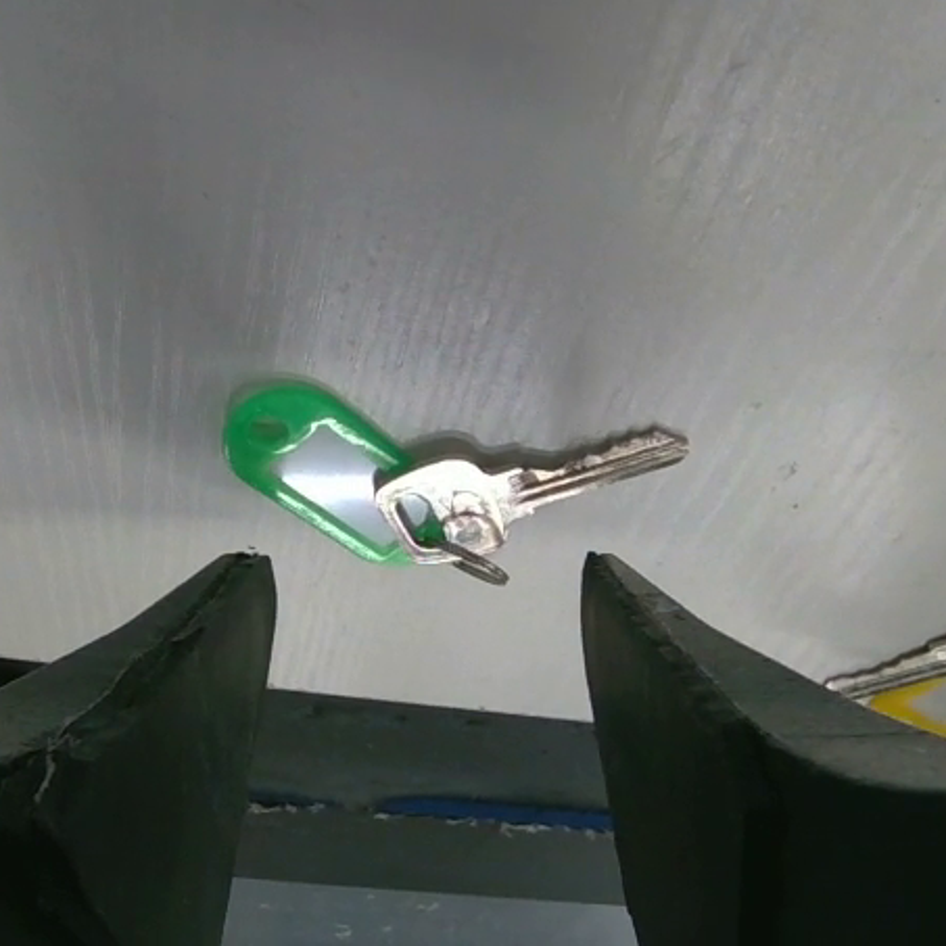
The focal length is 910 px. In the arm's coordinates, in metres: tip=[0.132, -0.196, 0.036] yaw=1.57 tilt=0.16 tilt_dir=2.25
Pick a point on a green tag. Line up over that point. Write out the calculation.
Green tag: pixel (305, 450)
Going straight down, the gripper lands at: (414, 506)
Gap right in the image ~ -0.018 m
Gap up in the image ~ 0.013 m
Image right, in the arm's axes = (cos(yaw), sin(yaw)) = (cos(1.57), sin(1.57)) = (0.001, 1.000)
Image up, in the arm's axes = (-sin(yaw), cos(yaw)) = (-1.000, 0.001)
Move = gap right * image right + gap up * image up = -0.018 * (0.001, 1.000) + 0.013 * (-1.000, 0.001) = (-0.013, -0.018) m
New position = tip + move = (0.132, -0.196) + (-0.013, -0.018) = (0.119, -0.214) m
Length of the move = sqrt((-0.013)**2 + (-0.018)**2) = 0.022 m
Lined up before moving (within 0.02 m)? 0.022 >= 0.02, so no
